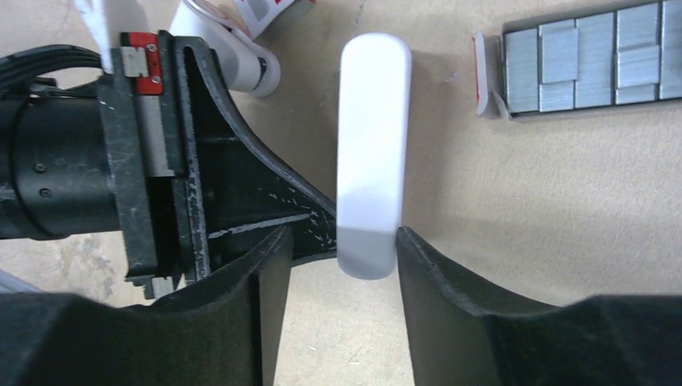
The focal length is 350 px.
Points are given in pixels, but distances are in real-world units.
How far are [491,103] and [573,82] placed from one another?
3.1 centimetres

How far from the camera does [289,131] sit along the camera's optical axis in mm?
206

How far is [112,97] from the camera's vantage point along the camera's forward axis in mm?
113

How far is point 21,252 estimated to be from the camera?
0.370 m

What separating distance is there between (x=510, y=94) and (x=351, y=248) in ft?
0.313

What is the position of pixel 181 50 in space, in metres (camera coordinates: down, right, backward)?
(-0.052, -0.059, -0.122)

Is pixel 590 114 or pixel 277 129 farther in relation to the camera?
pixel 277 129

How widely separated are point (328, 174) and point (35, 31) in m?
0.292

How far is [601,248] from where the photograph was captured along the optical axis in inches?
6.04

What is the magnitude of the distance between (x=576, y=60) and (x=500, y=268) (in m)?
0.097

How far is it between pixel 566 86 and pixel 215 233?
0.158 metres

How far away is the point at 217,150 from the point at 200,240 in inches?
1.48

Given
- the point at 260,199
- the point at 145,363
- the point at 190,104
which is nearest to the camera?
the point at 145,363

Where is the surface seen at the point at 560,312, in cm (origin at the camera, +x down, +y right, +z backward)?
(1.3, 2.5, -4.1)

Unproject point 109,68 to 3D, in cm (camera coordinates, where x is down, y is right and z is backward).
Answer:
(-4.2, -7.7, -11.2)

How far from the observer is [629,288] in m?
0.152

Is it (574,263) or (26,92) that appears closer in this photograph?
(26,92)

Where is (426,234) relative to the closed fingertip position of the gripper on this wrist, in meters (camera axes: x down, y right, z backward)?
(0.004, 0.043, -0.035)

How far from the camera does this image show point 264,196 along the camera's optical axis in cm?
15.8

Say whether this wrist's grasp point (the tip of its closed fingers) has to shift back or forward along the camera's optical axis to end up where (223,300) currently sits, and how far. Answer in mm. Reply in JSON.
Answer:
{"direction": "back", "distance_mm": 78}

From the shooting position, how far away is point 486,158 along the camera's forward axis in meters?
0.165

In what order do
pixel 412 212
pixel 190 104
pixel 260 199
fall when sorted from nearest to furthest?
pixel 190 104
pixel 260 199
pixel 412 212

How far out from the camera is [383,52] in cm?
12.9

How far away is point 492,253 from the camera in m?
0.173

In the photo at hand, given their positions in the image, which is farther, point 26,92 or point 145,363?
point 26,92

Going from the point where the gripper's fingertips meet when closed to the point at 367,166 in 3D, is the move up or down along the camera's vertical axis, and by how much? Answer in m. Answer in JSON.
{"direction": "up", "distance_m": 0.028}

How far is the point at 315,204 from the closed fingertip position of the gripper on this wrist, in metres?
0.025
